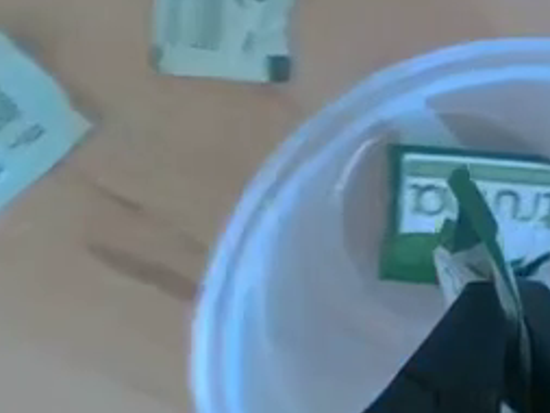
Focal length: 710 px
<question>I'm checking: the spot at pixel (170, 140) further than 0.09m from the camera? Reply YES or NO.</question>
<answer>YES</answer>
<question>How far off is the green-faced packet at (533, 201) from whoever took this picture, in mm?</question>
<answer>182mm</answer>
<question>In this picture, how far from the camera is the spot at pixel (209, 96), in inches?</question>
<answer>7.6in</answer>
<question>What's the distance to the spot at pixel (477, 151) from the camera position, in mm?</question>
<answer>184mm</answer>
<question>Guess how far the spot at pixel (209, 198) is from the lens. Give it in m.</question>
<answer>0.202m</answer>
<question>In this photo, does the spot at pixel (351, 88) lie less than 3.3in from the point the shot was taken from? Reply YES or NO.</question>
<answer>NO</answer>
